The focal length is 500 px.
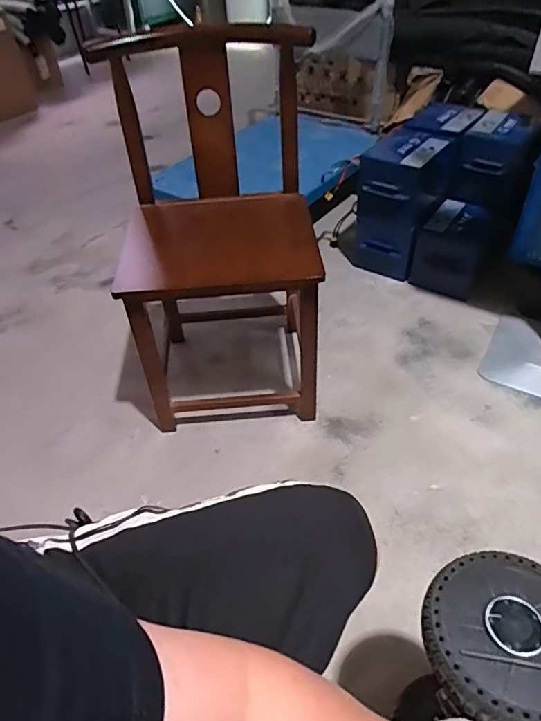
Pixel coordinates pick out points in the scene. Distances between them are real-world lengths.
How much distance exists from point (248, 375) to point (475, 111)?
3.855 ft

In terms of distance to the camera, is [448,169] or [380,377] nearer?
[380,377]

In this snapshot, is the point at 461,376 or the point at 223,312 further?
the point at 223,312

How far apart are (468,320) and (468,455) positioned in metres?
0.47

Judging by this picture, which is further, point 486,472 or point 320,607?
point 486,472

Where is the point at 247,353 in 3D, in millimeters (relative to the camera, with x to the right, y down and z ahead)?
(-65, -20, 1406)

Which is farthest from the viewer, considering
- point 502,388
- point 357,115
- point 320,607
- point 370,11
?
point 357,115

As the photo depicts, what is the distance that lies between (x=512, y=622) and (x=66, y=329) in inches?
56.16

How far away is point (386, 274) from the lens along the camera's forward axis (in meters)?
1.63

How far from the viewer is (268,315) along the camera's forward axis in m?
1.45

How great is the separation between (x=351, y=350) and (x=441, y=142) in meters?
0.70

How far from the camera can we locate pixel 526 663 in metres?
0.46

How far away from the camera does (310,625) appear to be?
17.87 inches

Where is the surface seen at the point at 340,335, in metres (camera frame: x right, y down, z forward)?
(0.204, -0.071, 1.445)

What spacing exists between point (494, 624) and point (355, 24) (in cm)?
225.0

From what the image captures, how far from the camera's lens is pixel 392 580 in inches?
36.68

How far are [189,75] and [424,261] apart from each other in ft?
2.83

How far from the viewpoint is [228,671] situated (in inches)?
9.95

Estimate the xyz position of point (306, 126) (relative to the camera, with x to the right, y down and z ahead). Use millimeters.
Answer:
(184, -1182, 2522)

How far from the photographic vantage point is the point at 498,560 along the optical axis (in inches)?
21.15

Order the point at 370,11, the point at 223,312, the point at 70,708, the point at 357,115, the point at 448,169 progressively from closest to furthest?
the point at 70,708, the point at 223,312, the point at 448,169, the point at 370,11, the point at 357,115

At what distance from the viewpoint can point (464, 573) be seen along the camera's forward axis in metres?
0.53

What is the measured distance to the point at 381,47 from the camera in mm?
1906
